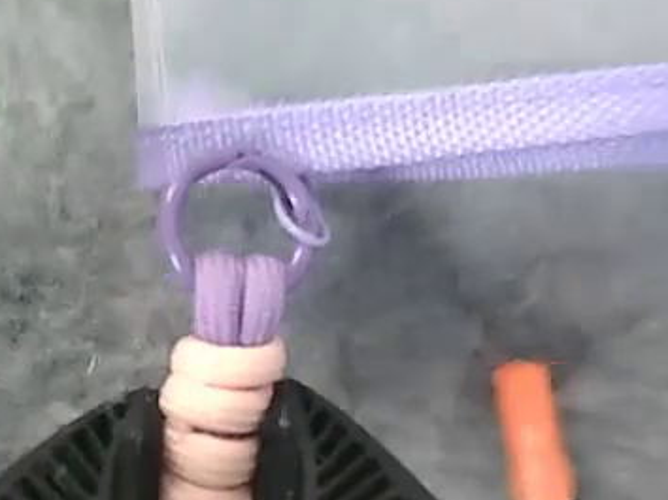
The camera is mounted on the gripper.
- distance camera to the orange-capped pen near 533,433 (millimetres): 156
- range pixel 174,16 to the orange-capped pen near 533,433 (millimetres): 101
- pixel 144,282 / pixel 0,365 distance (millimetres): 34
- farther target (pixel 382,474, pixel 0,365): pixel 0,365
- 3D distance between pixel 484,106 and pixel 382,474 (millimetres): 65
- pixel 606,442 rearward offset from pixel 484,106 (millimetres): 22
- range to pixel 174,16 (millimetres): 160
